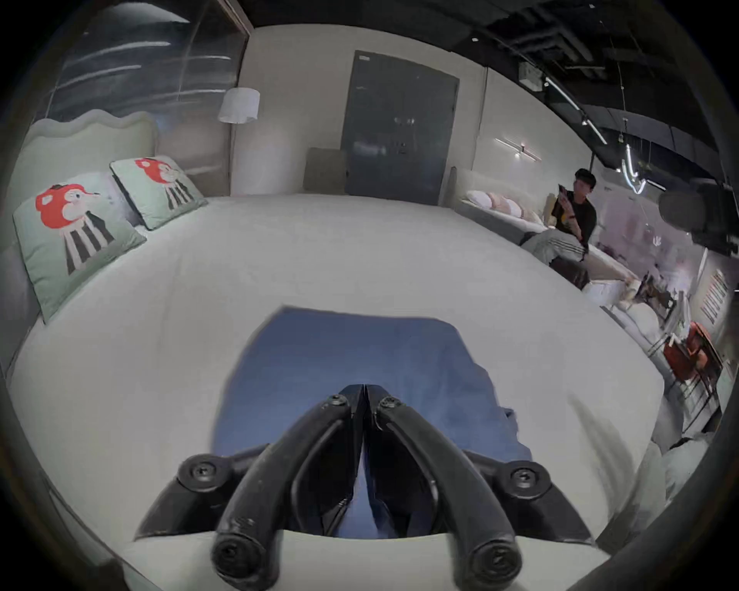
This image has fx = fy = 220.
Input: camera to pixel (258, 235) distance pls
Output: 484 mm from the camera.
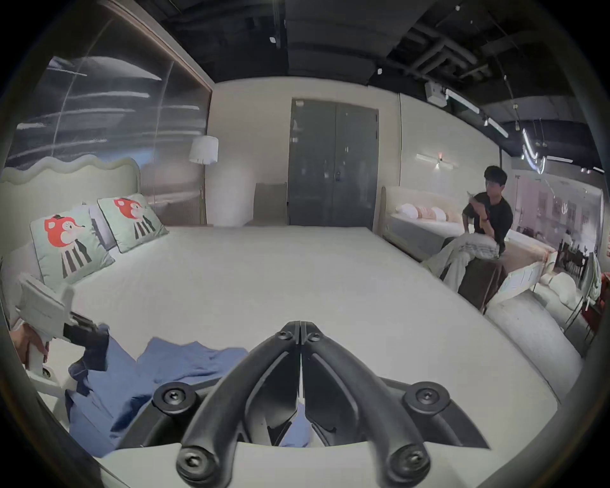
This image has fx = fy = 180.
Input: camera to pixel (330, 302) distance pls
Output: 444 mm from the camera.
